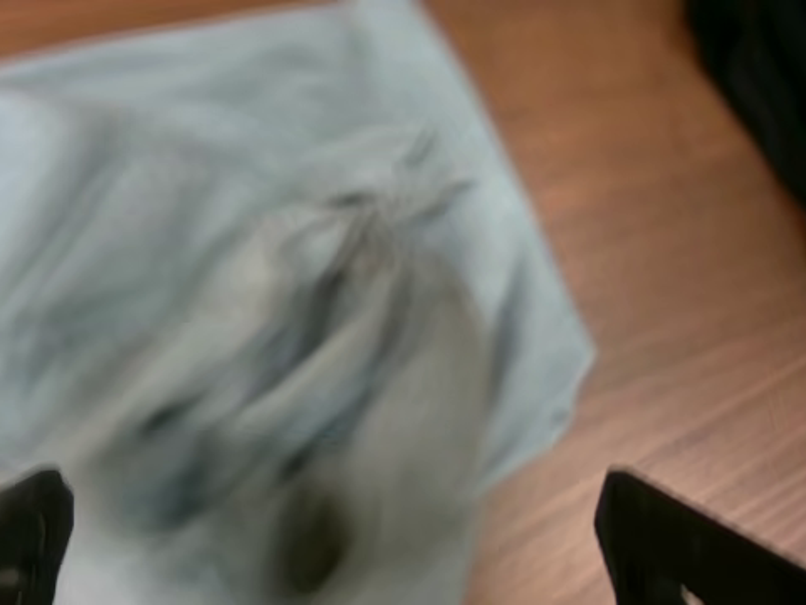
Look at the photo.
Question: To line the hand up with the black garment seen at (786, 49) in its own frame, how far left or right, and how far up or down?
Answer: 24.3 cm right, then 6.7 cm up

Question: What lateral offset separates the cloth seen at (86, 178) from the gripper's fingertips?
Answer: 8.9 cm left

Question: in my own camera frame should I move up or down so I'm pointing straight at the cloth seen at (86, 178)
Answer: up

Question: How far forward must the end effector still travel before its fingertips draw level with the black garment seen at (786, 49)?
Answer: 25.3 cm

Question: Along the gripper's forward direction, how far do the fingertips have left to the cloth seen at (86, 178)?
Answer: 12.1 cm

